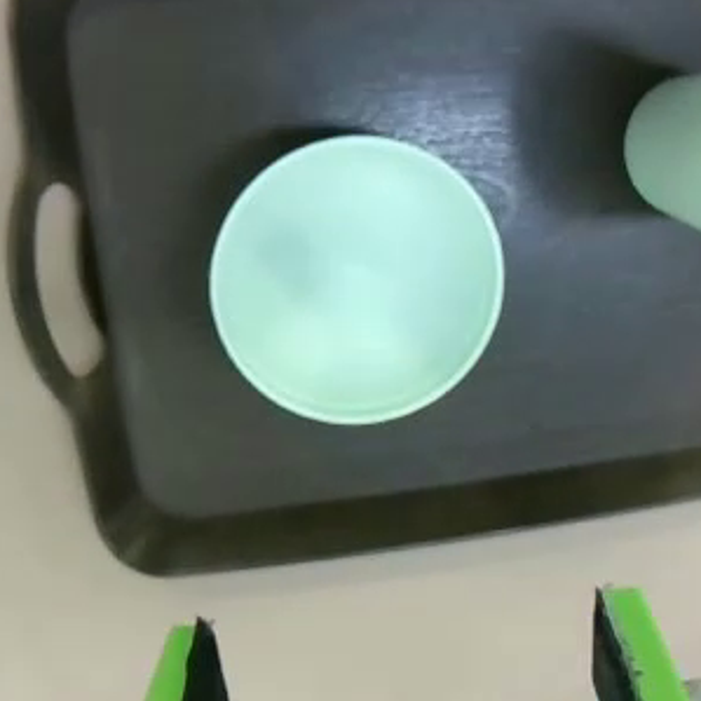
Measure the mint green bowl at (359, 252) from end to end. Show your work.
Actual size ≈ 12.3 cm
Edges: (253, 384), (460, 177)
Apparent size = sqrt((460 - 253)^2 + (384 - 177)^2) = 293 px
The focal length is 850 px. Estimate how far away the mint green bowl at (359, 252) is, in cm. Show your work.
Distance = focal length * actual size / apparent size = 850 * 12.3 / 293 = 35.7 cm
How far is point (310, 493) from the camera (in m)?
0.42
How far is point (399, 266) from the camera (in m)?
0.37
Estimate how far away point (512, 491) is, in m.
0.44
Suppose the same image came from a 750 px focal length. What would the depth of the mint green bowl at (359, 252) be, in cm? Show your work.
Distance = focal length * actual size / apparent size = 750 * 12.3 / 293 = 31.5 cm
